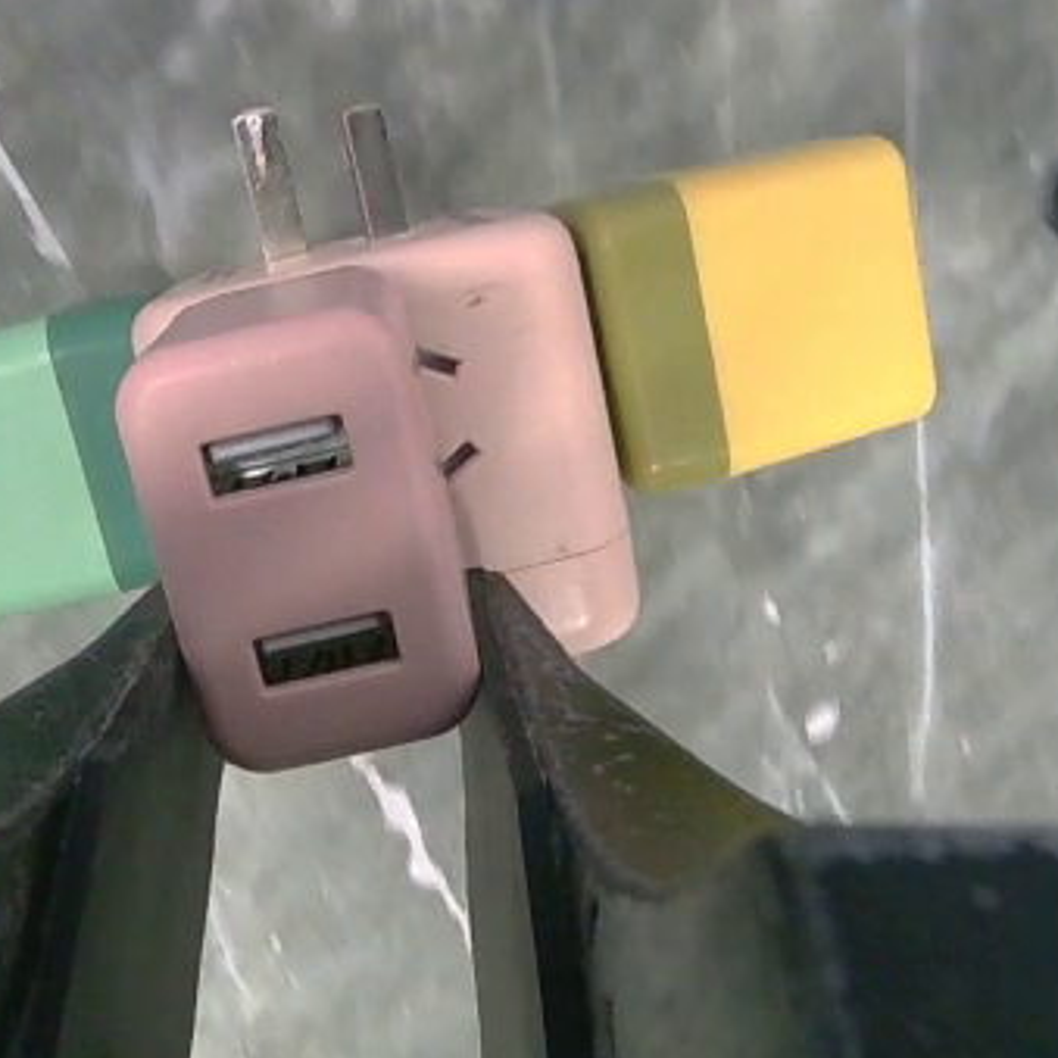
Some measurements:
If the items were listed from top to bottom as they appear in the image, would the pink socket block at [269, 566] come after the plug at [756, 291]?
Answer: Yes
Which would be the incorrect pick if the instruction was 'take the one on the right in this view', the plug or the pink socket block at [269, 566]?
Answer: The pink socket block
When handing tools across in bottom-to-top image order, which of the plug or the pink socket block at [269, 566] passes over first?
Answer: The pink socket block
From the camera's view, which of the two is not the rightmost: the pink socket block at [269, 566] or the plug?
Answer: The pink socket block
